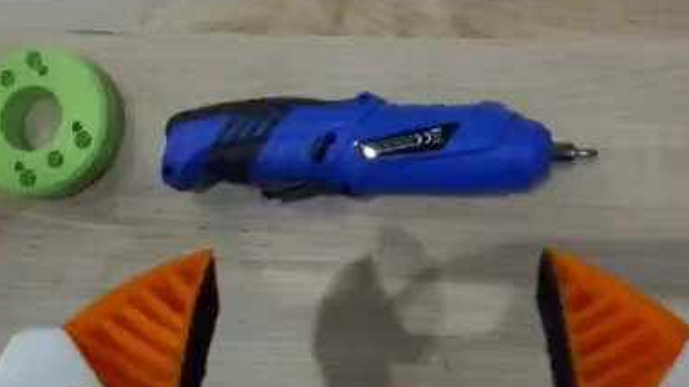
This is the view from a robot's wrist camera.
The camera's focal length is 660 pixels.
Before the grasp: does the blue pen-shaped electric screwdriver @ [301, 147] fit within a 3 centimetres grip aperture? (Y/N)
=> N
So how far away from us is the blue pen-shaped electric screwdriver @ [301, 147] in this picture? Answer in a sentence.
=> Seen from the camera, the blue pen-shaped electric screwdriver @ [301, 147] lies at a depth of 33.8 centimetres.
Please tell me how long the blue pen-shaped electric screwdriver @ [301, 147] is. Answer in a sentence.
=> A ruler laid along the blue pen-shaped electric screwdriver @ [301, 147] would read about 19.8 centimetres.
